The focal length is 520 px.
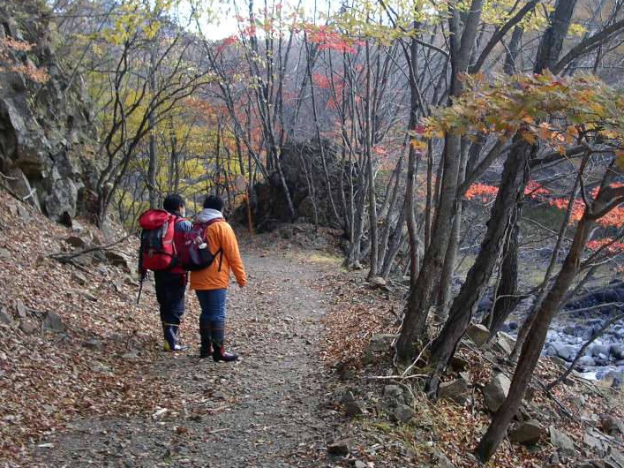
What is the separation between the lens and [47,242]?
8.25 metres

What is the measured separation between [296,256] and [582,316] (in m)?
9.95

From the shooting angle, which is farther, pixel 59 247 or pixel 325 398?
pixel 59 247

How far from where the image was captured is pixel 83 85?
40.6ft

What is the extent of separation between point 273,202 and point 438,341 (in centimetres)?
1763

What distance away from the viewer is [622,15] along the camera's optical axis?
894 cm

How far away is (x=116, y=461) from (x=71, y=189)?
7.76 metres

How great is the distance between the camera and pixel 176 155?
20662 millimetres

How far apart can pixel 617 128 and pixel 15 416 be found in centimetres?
464

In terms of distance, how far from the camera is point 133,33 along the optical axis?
9.52 m

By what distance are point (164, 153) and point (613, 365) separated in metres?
17.9

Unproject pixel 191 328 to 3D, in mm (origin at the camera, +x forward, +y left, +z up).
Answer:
(7672, 1743, -1380)

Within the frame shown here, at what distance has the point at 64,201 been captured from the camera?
32.9 feet

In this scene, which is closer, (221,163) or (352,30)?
(352,30)

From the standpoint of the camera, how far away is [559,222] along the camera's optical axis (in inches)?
801

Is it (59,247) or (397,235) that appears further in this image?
(397,235)

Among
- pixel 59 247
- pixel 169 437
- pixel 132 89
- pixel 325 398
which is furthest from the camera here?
pixel 132 89

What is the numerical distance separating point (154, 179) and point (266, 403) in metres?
14.8

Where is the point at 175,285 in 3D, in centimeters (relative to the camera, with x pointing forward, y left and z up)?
(619, 160, -60)

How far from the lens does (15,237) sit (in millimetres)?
7622

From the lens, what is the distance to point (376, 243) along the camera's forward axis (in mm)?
12284

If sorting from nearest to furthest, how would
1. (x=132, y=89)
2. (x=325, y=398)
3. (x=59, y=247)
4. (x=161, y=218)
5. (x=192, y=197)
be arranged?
(x=325, y=398)
(x=161, y=218)
(x=59, y=247)
(x=132, y=89)
(x=192, y=197)

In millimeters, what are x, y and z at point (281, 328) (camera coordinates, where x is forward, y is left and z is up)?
(8105, 459, -1472)
